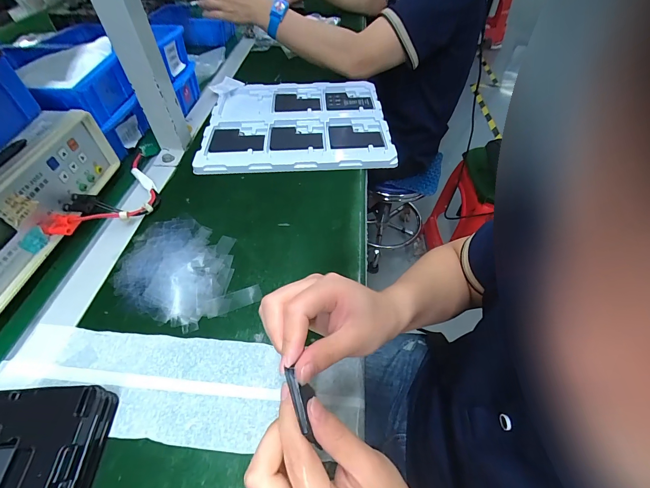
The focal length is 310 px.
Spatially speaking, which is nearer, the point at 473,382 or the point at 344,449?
the point at 344,449

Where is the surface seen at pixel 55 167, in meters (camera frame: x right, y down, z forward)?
(-0.325, -0.092, 0.370)

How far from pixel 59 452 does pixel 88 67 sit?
0.478 meters

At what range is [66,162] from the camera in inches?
15.08

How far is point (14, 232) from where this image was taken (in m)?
0.329

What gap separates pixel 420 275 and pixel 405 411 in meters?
0.238

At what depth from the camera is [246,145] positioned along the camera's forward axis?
1.699 feet

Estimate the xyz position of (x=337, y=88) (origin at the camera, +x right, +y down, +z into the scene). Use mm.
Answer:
(25, -317, 628)

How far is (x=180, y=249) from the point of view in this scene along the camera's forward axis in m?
0.382

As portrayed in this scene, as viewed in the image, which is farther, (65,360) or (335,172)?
(335,172)

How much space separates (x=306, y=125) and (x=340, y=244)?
0.271 m

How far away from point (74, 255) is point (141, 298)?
128 mm

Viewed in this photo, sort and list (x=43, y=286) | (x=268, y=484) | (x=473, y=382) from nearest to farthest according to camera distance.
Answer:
1. (x=268, y=484)
2. (x=473, y=382)
3. (x=43, y=286)

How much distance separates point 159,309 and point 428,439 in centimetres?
34.2

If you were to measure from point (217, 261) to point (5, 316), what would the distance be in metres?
0.221

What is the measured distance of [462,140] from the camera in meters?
1.019

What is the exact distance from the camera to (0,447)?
0.757 feet

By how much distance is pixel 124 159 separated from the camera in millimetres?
490

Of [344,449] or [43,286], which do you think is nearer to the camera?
[344,449]

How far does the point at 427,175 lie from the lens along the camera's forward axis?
0.976 m

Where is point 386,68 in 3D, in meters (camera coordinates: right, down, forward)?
(0.138, -0.390, 0.683)

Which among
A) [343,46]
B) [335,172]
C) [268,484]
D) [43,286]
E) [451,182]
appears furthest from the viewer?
[451,182]

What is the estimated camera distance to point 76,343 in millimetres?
308
